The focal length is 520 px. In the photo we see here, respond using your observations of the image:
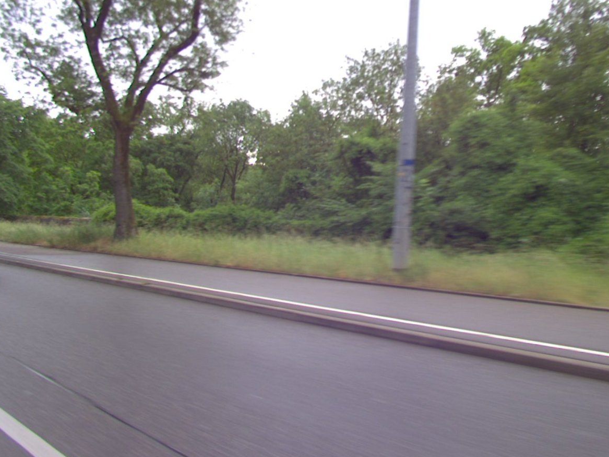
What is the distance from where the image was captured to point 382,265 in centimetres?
1071

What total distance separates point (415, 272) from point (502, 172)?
5668 mm

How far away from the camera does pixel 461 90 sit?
18.6 meters

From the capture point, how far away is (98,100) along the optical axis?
18194 mm

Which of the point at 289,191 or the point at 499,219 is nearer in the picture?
the point at 499,219

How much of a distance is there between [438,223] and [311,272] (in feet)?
14.9

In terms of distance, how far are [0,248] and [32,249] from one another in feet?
33.6

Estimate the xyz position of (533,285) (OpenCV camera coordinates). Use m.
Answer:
(3.59, 0.87, 7.93)

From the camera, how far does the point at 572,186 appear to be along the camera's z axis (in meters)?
12.3

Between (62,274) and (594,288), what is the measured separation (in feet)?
35.1

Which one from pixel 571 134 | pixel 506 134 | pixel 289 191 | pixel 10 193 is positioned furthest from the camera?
pixel 10 193

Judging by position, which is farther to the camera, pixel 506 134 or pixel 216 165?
pixel 216 165

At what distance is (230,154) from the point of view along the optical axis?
61.2m

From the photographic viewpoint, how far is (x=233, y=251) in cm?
1361

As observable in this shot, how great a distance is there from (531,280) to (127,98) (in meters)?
16.1

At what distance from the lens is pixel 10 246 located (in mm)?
11241

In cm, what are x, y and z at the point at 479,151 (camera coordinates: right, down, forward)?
(476, -203, 1373)

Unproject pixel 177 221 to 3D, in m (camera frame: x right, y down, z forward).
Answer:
(-5.59, -0.35, 23.83)

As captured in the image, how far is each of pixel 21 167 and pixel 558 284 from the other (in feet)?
156

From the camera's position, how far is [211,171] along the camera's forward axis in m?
66.1

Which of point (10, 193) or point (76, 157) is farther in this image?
point (76, 157)

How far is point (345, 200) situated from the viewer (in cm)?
2203

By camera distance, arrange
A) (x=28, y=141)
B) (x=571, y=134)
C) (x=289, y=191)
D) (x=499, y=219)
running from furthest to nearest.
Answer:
(x=28, y=141)
(x=289, y=191)
(x=571, y=134)
(x=499, y=219)
